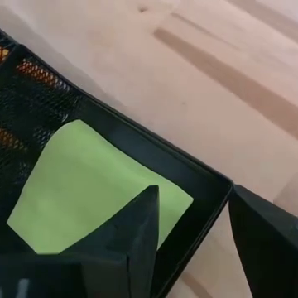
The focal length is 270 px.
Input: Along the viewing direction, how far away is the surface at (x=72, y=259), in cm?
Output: 3.5 centimetres.
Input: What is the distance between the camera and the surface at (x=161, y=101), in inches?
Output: 5.7 inches.
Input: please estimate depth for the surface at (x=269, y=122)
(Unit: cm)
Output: 12.8 centimetres.
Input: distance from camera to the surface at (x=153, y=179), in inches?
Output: 5.2 inches.
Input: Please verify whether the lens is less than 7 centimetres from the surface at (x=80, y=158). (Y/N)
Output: N.
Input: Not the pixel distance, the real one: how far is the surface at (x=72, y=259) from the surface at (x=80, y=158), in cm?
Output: 10.9 centimetres.
